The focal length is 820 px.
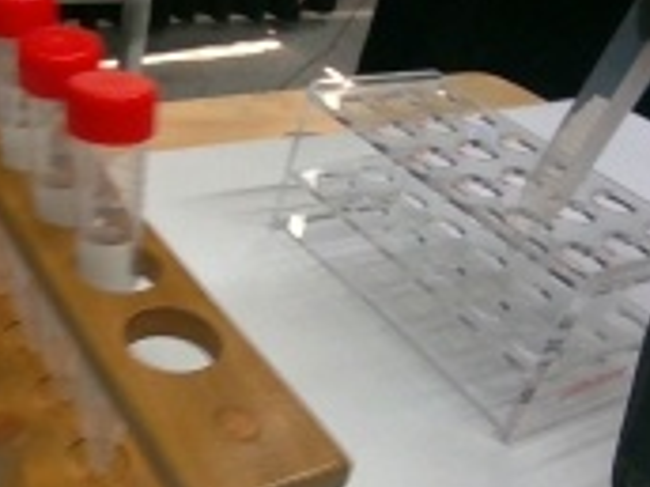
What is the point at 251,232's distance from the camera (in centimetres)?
39.8

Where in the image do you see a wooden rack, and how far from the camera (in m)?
(96, 477), 0.229 m

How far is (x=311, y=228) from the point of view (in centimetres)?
41.0

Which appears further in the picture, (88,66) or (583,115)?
(583,115)

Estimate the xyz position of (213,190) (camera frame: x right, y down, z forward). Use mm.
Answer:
(-58, -27, 422)

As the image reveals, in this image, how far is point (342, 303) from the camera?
366mm

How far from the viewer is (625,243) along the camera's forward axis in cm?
32.3

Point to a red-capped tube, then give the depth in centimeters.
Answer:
(640, 47), 27.7 centimeters

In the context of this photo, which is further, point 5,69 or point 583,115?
point 583,115

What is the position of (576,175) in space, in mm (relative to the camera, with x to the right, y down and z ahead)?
(81, -22, 302)

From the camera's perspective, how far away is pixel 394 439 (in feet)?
0.989

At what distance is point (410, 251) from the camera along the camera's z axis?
375 mm

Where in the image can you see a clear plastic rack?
(515, 254)

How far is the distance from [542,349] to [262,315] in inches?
4.26

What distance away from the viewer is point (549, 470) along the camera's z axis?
1.022ft

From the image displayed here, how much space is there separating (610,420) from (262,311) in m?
0.141

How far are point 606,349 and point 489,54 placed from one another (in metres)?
1.341

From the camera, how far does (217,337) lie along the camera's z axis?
0.189 metres

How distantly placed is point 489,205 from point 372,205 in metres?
0.104

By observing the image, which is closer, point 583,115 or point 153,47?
point 583,115
